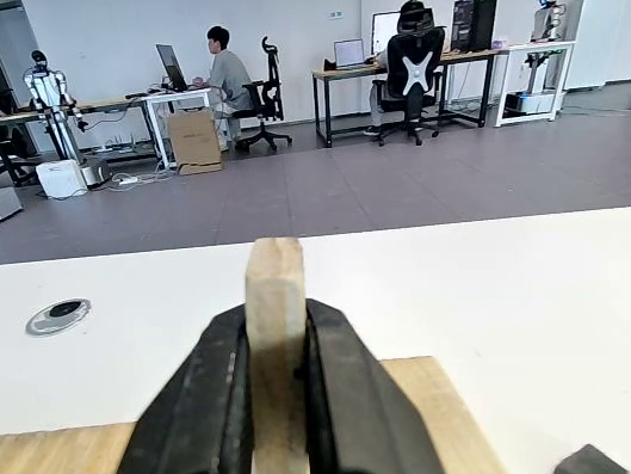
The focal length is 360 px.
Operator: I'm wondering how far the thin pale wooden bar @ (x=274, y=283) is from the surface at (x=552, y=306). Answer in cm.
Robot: About 29.3 centimetres.
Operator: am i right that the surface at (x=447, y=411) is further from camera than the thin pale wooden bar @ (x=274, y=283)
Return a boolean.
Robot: True
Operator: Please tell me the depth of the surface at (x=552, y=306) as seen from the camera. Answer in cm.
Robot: About 29.0 centimetres.
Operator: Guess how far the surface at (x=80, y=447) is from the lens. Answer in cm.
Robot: About 16.7 centimetres.
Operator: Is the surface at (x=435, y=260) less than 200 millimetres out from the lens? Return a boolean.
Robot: False
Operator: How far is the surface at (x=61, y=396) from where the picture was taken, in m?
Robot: About 0.239 metres.
